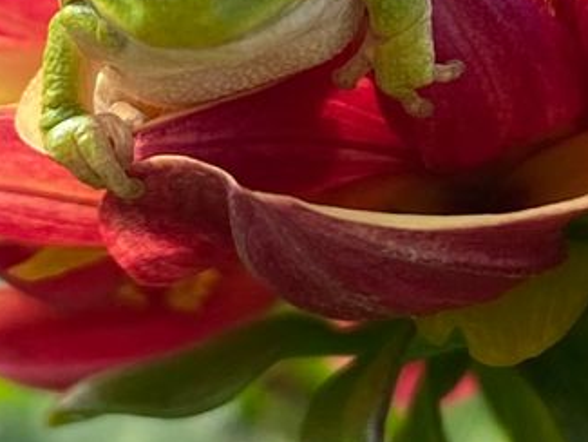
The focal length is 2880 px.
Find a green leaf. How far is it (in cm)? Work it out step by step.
Location: (205, 372)
Opposite edges: (49, 415), (371, 332)
Size in pixels = √((371 - 49)² + (415 - 332)²) = 333 px
Real size ≈ 2.5 cm
Depth = focal length × real size / size in pixels = 2880 × 2.5 / 333 = 21.6 cm
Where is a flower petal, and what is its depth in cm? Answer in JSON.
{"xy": [435, 243], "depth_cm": 17.9}
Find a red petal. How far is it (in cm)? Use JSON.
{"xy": [85, 330], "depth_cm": 22.5}
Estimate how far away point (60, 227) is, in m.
0.197
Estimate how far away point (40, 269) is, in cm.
21.0
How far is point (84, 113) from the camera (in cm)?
19.0
